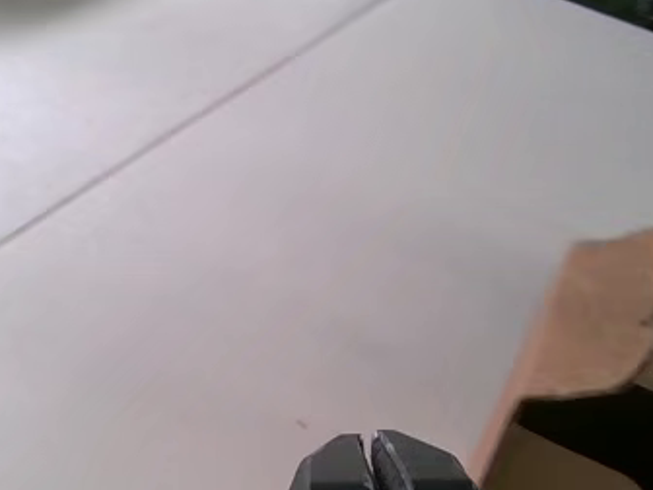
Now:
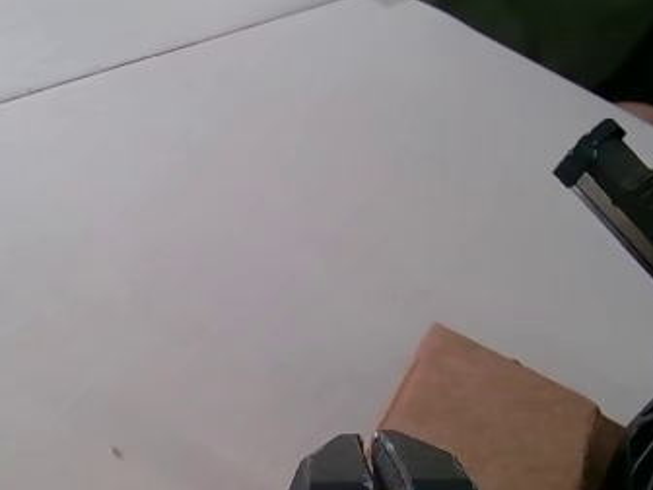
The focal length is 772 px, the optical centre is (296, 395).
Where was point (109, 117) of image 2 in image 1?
[235, 143]
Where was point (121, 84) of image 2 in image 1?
[238, 111]
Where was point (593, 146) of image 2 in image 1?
moved
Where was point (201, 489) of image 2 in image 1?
hidden
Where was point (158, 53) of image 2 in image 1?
[261, 74]
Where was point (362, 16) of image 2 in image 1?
out of view
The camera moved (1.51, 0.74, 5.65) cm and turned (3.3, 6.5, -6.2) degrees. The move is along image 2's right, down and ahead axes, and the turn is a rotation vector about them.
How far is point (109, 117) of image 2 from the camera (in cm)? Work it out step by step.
Match in image 1: (235, 143)
Lens distortion: small
Corrected for the turn = (235, 143) rotated by (-3.3, -6.5, 6.2) degrees = (173, 179)
Parallax in x = 173 - 109 = 64 px
Pixels from centre = 173 - 296 = -123 px
Depth = (focal length * move right - pixels from centre * move ahead) / parallax = (772 * 1.51 - (-123) * 5.65) / 64 = (1165.72 - (-694.95)) / 64 = 1860.67 / 64 = 29.1 cm
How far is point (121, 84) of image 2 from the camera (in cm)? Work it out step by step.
Match in image 1: (238, 111)
Lens distortion: small
Corrected for the turn = (238, 111) rotated by (-3.3, -6.5, 6.2) degrees = (180, 148)
Parallax in y = 148 - 84 = 64 px
Pixels from centre = 148 - 395 = -247 px
Depth = (focal length * move down - pixels from centre * move ahead) / parallax = (772 * 0.74 - (-247) * 5.65) / 64 = (571.28 - (-1395.55)) / 64 = 1966.83 / 64 = 30.7 cm
